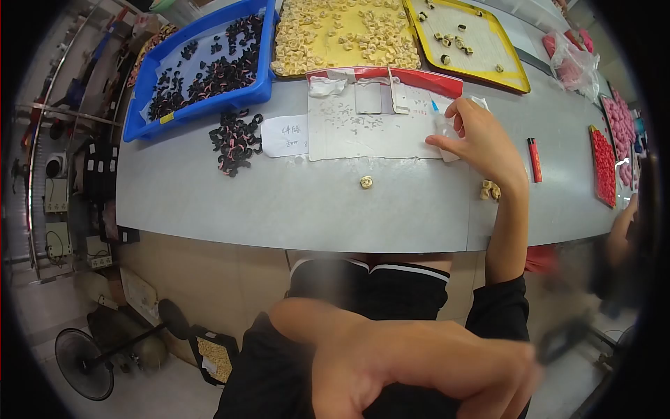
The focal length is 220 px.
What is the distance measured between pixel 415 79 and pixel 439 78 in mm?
39

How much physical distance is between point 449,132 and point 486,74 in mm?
168

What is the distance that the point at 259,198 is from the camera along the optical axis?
30.9 centimetres

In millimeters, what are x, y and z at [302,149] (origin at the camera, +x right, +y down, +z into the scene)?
(-35, -81, 297)

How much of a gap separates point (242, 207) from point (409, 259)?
13.66 inches

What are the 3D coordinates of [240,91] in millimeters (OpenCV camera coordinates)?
(-118, -156, 246)

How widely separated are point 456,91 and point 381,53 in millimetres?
132

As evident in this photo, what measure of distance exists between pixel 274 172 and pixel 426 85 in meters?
0.26

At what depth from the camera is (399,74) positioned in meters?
0.25

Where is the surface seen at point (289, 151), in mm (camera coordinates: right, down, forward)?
(-55, -79, 298)

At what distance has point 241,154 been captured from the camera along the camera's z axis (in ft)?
0.99

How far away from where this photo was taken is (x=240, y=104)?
0.942ft

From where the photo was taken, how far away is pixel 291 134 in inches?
11.63

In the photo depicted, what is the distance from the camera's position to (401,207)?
0.28 meters

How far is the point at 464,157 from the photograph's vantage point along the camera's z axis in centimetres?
20.4

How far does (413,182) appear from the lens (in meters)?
0.28

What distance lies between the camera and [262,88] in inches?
9.65
